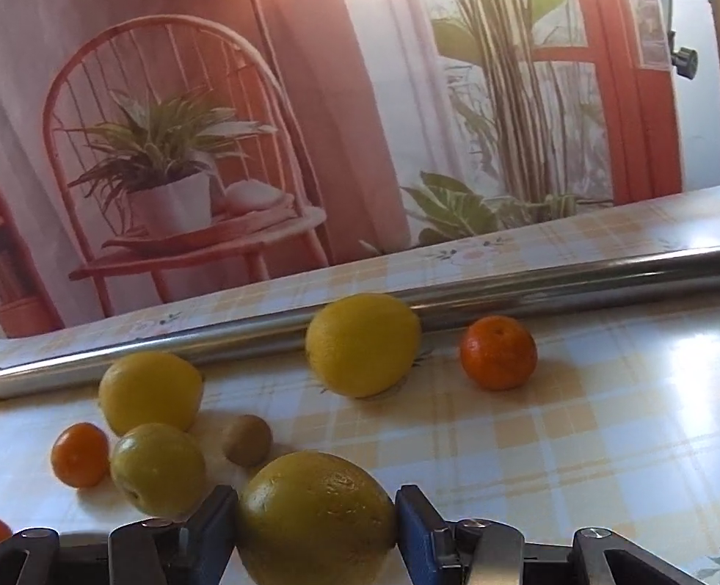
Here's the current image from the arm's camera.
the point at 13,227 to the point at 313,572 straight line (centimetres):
95.6
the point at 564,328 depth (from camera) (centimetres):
30.5
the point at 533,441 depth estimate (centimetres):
23.5
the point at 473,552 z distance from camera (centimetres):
9.0
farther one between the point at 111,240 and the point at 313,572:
point at 111,240
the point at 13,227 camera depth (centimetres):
83.4
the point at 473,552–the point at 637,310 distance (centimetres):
25.8
